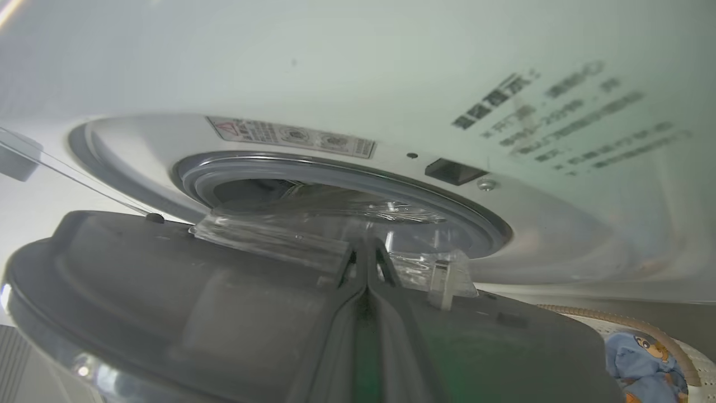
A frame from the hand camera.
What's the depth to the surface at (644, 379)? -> 33 cm
